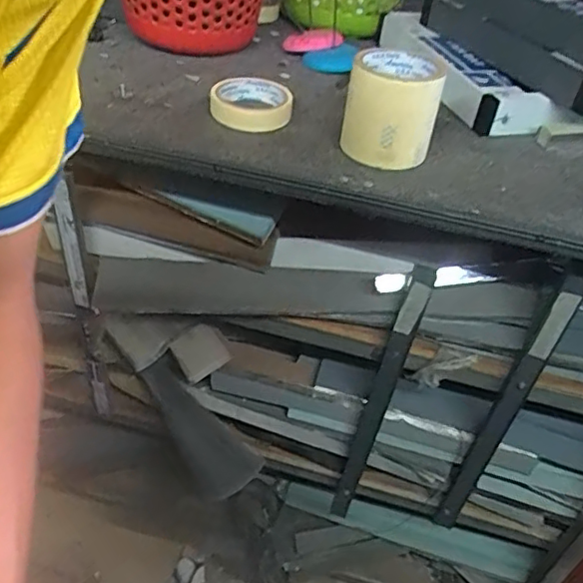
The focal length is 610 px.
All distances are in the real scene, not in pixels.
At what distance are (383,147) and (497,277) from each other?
0.740ft

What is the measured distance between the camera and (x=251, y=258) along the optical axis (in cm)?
73.5

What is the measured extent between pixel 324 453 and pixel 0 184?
2.528 feet

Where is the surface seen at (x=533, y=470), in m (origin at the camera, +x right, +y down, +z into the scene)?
(0.357, 0.264, 0.897)

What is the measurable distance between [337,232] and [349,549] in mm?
750

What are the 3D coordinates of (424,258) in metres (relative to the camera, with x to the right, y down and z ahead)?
(0.151, -0.038, 0.692)

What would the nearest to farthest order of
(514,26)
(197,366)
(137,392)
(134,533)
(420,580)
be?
(514,26) < (197,366) < (137,392) < (420,580) < (134,533)

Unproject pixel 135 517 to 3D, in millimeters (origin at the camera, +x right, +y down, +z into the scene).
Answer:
(-346, 501, 1349)

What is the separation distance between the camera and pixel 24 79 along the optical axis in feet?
0.878

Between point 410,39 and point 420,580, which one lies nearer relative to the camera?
point 410,39

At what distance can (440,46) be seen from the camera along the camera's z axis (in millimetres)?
733

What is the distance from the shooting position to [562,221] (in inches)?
22.14

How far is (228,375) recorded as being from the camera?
915 millimetres

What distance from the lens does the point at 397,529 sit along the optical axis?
1.154 meters

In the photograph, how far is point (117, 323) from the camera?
34.69 inches

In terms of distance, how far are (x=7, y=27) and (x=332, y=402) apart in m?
0.721

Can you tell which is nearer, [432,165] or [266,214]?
[432,165]

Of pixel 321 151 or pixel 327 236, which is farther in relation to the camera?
pixel 327 236

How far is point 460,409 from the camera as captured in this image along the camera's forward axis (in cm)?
86.5

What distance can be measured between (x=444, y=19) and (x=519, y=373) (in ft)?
1.457

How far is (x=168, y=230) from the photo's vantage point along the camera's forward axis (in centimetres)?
75.5

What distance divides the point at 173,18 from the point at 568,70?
451mm

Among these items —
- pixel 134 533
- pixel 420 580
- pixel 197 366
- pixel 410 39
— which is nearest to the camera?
pixel 410 39
